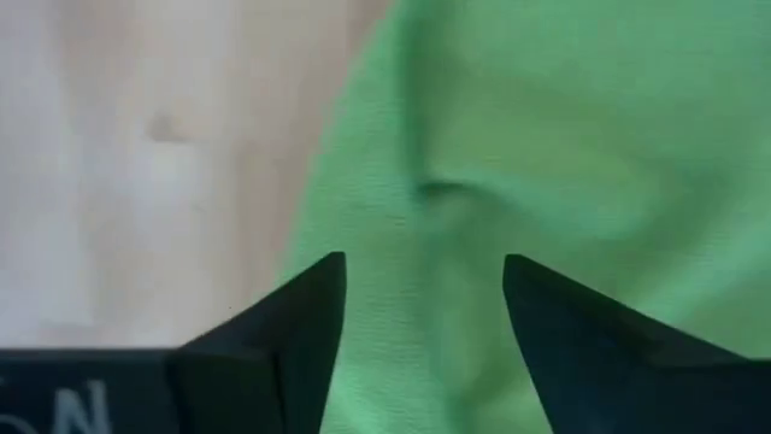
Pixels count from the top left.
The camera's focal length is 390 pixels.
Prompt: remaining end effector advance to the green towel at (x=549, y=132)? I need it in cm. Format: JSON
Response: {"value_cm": 3.1}

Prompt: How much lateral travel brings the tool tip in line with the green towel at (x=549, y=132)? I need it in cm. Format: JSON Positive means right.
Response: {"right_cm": 4.1}

